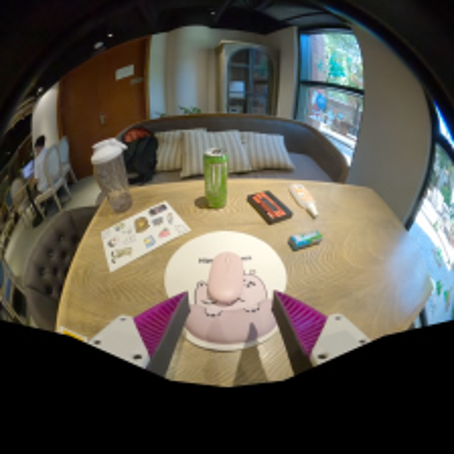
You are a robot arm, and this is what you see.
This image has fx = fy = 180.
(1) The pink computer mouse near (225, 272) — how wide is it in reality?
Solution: around 0.06 m
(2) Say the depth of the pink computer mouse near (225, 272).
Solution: around 0.32 m
